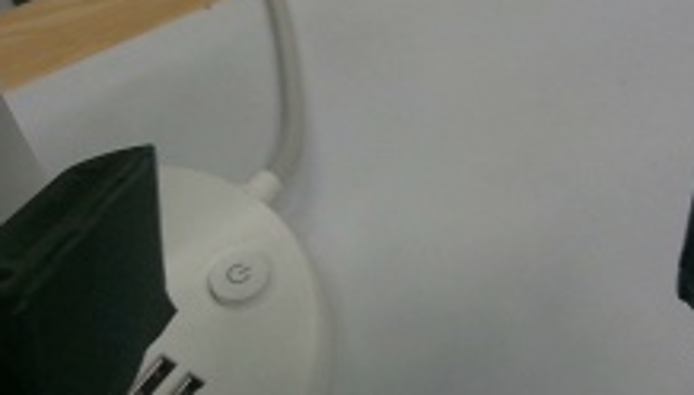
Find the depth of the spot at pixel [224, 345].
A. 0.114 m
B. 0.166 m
B.
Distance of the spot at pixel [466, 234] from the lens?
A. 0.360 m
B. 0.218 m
B.
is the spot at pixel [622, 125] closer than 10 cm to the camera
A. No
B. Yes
A.
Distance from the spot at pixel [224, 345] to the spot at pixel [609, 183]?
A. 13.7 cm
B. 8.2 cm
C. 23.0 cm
A.
